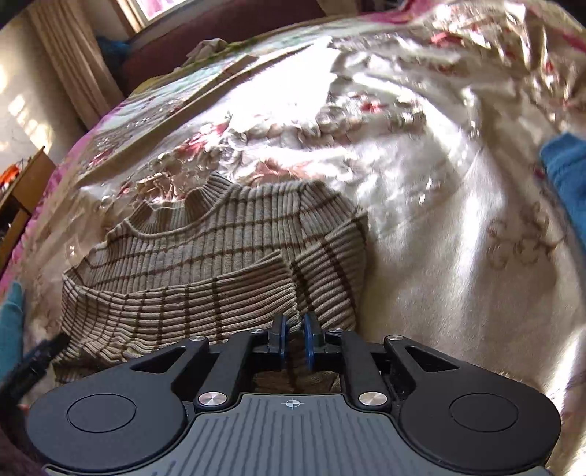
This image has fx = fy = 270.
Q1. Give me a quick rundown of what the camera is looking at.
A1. A striped knit garment is lying folded on a wrinkled, shiny cover with a floral pattern, probably a bed. The black gripper is in the foreground at the bottom, with bits of blue cloth at the left and right edges. There's a curtain in the background at the top left.

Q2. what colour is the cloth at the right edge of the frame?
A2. Blue

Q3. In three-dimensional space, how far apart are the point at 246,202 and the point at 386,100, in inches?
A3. 9.3

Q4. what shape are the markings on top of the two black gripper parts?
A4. They're rounded, like ovals.

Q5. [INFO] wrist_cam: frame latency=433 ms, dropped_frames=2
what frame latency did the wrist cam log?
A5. 433 ms

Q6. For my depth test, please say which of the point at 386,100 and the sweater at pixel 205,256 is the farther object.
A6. point at 386,100

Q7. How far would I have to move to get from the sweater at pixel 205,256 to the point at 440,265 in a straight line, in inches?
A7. 7.8

